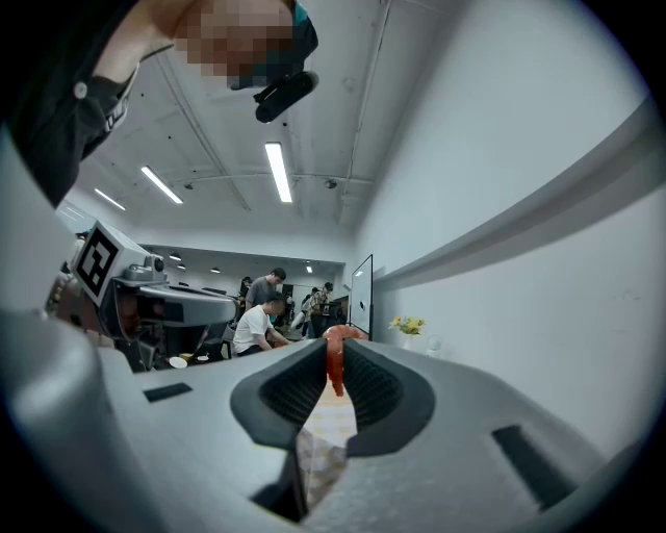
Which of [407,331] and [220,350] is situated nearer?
[407,331]

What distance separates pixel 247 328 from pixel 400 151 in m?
2.572

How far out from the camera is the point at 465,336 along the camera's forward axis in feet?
2.340

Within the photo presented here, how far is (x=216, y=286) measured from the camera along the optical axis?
527.4 cm

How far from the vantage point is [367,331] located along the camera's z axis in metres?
1.625

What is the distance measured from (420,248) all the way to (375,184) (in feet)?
5.576

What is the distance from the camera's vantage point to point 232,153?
7.263 feet

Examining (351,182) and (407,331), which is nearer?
(407,331)

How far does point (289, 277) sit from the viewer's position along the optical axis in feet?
18.557

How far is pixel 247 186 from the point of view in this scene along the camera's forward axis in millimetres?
3119

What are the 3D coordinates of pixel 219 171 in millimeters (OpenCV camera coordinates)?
(-2378, -1889, 2506)

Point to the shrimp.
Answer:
(334, 358)

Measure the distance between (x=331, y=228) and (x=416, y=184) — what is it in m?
3.039

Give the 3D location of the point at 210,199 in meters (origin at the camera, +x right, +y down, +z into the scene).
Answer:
(-3.644, -1.875, 3.699)

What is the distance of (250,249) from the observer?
377.7 cm

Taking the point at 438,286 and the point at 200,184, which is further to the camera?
the point at 200,184

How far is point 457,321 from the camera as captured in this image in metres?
0.805

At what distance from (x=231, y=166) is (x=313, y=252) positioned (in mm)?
2661
